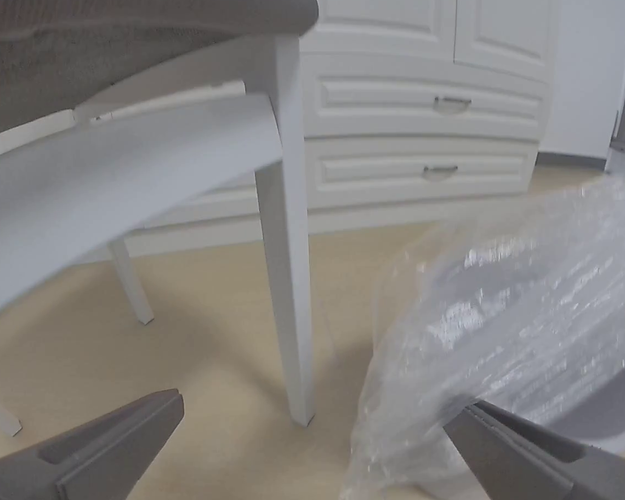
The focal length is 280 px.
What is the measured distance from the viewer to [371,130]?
635 mm

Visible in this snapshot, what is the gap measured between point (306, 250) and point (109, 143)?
0.155m

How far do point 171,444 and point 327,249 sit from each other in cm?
53.6

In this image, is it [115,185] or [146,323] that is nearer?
[115,185]

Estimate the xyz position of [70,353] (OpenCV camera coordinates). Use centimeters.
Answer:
(-46.9, 19.9, 42.5)

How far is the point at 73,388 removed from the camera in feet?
1.190

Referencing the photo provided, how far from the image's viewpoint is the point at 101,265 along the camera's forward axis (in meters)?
0.682

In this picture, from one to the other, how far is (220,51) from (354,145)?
1.800 ft

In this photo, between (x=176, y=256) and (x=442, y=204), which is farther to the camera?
(x=442, y=204)

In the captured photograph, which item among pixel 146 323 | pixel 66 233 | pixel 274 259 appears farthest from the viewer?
pixel 146 323

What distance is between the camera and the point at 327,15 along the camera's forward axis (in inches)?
19.14

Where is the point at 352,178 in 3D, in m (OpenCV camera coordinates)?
(0.102, -0.181, 0.706)

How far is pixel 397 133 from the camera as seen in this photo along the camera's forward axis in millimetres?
653

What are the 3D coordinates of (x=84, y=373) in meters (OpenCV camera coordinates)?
(-0.406, 0.219, 0.393)

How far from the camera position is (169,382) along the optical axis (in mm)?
398

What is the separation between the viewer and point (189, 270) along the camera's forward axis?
65.2 cm

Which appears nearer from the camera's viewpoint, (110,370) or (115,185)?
(115,185)

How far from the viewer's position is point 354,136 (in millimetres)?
642

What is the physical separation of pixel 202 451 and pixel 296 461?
0.125 metres

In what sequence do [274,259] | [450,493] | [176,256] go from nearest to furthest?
1. [274,259]
2. [450,493]
3. [176,256]

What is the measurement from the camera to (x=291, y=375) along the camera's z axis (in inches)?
11.31

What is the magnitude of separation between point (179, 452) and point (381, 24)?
853mm

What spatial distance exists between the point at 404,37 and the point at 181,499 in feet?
2.975
